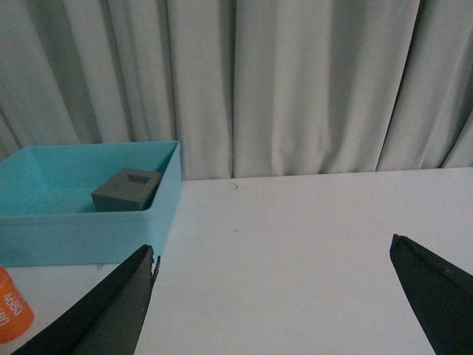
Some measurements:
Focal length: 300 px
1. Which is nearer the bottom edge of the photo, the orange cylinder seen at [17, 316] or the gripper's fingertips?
The orange cylinder seen at [17, 316].
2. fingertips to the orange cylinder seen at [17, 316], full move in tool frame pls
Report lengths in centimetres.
Left 26.6 centimetres, down 23.9 centimetres, forward 14.0 centimetres.
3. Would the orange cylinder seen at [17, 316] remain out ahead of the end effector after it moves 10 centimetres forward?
Yes.
